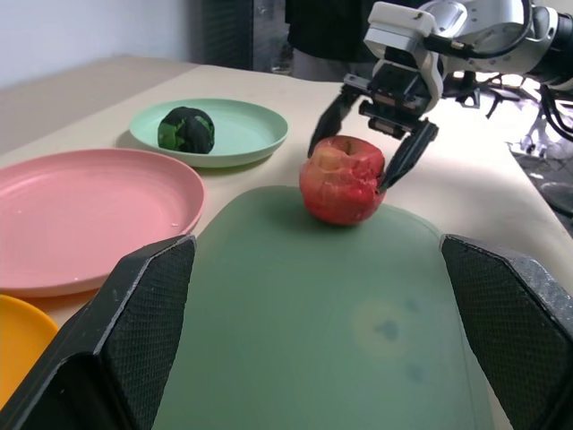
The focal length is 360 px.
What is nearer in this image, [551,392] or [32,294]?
[551,392]

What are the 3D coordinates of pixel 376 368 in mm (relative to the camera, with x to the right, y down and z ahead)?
(52, 88, 203)

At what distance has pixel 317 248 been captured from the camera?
28.5cm

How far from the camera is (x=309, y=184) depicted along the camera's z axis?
11.52 inches

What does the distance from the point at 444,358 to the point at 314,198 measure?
14.8 centimetres

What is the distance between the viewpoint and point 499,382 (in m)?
0.07

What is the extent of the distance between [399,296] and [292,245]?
3.57 inches

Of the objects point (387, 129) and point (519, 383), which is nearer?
point (519, 383)

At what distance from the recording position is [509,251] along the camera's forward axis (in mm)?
75

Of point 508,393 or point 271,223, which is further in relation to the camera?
point 271,223

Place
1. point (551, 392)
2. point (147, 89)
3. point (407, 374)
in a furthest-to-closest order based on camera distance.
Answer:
point (147, 89) > point (407, 374) > point (551, 392)

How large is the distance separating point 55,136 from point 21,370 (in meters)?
0.34

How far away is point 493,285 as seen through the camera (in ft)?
0.25

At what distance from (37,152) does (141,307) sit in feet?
1.36

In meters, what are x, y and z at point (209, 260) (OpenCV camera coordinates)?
(-0.058, 0.033, 0.264)

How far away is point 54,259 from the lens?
0.25m

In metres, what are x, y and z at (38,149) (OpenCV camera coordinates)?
(-0.280, -0.076, 0.394)

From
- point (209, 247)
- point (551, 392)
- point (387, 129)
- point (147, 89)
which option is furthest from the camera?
point (147, 89)

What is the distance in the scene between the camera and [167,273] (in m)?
0.08

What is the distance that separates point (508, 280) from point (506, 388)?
23 mm

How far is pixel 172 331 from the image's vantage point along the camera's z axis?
81 mm

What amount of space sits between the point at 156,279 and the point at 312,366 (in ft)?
0.50

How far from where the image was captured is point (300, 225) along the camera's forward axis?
0.31m
